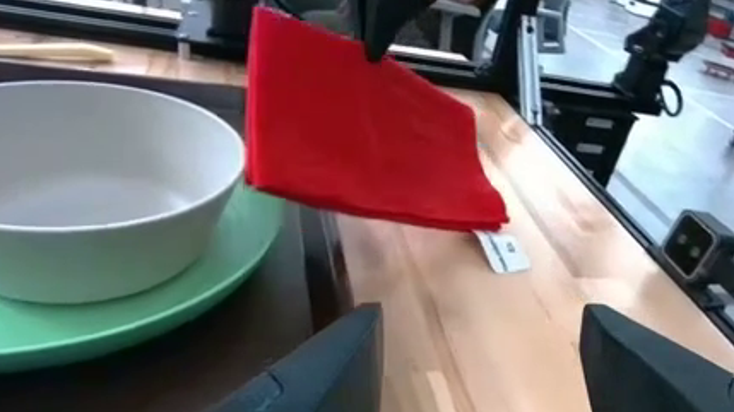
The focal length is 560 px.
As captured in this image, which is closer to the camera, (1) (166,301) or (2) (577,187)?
(1) (166,301)

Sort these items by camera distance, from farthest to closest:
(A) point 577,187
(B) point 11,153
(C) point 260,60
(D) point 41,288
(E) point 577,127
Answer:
(E) point 577,127
(A) point 577,187
(B) point 11,153
(C) point 260,60
(D) point 41,288

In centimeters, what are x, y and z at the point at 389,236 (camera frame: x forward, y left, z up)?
(43.1, -1.8, -2.4)

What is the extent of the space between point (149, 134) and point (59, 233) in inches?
5.79

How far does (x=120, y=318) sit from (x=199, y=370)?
53 mm

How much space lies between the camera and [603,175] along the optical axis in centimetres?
91.4

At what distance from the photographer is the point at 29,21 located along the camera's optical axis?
2.390 feet

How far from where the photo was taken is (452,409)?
11.40 inches

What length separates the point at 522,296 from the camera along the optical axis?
38.7 cm

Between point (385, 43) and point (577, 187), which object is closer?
point (385, 43)

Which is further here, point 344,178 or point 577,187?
point 577,187

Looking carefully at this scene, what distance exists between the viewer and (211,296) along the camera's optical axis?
28.9cm

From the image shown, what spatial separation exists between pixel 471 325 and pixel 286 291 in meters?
0.120

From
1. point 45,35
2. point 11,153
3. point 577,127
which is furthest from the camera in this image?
point 577,127

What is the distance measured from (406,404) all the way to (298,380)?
0.769ft

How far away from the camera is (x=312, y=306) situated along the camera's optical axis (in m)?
0.344

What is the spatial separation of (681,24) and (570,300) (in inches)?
23.37

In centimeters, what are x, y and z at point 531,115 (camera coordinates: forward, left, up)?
(74.9, -22.7, 12.5)

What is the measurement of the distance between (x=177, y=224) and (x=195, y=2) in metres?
0.641

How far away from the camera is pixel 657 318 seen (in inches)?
15.20

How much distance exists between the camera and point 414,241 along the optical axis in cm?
43.2

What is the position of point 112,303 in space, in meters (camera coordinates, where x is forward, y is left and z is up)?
(0.318, 0.137, -0.054)

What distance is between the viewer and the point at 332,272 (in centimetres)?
35.0
